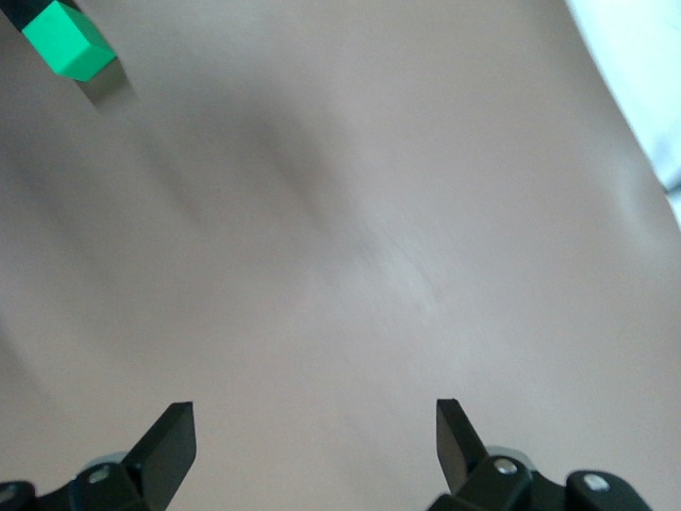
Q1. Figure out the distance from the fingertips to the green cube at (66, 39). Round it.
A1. 30 cm.

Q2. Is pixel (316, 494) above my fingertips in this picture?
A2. No.

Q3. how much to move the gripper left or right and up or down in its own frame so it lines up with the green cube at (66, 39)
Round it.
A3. Left 18 cm and up 20 cm.

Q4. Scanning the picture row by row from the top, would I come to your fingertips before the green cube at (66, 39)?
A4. No.

